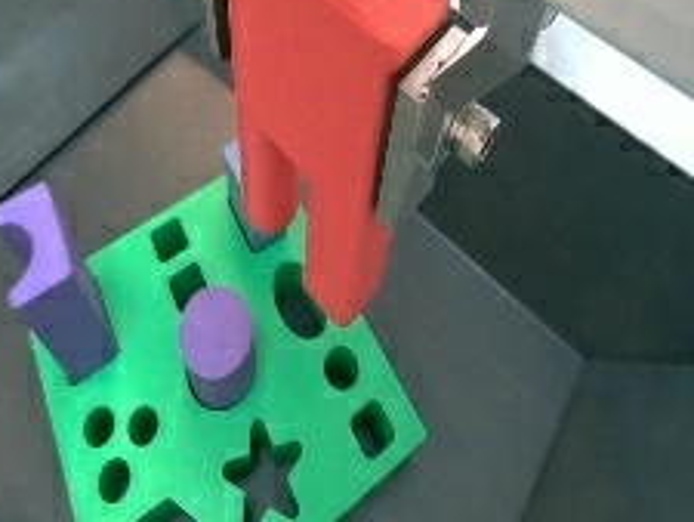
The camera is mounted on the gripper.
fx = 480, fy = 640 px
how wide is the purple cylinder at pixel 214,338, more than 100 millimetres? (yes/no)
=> No.
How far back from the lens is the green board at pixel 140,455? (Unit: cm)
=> 33.4 centimetres.
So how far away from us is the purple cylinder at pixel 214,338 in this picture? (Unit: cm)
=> 31.9 centimetres.
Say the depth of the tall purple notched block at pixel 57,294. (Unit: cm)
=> 28.6 centimetres.
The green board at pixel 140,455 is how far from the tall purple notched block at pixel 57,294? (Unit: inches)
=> 4.3 inches.
